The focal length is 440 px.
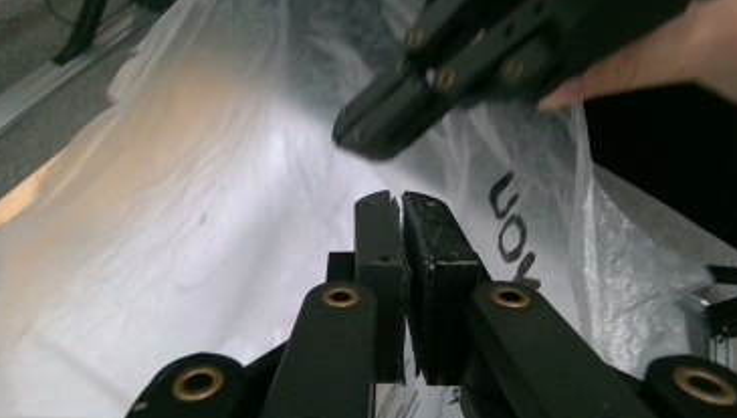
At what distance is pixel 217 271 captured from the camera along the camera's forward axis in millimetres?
387

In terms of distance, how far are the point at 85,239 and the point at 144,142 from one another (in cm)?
11.4

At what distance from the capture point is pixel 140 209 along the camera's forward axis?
15.64 inches

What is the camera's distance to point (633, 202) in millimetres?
1534

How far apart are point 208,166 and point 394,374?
399 mm

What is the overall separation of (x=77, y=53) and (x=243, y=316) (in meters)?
1.35

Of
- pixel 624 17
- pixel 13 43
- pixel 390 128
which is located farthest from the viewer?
pixel 13 43

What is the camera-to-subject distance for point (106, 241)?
1.229ft

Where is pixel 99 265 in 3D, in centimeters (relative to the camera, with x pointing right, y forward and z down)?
(-23.1, 36.3, 4.9)

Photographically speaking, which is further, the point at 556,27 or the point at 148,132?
the point at 148,132

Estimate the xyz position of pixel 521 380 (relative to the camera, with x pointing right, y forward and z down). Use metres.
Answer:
(0.020, 0.057, 0.022)

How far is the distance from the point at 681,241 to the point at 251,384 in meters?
1.76

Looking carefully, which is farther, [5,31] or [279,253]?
[5,31]

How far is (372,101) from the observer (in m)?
0.18

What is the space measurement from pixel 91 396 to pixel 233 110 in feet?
0.99

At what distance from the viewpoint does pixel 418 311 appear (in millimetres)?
85

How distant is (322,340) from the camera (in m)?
0.06

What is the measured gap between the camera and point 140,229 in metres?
0.39

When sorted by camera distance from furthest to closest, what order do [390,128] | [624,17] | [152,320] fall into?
[152,320] → [390,128] → [624,17]

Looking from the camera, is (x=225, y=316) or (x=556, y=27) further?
(x=225, y=316)

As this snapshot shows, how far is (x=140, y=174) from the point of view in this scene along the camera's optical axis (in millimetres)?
415

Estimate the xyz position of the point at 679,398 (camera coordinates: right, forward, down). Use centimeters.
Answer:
(3.9, 5.6, 2.4)

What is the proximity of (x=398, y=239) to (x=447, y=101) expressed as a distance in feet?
0.30
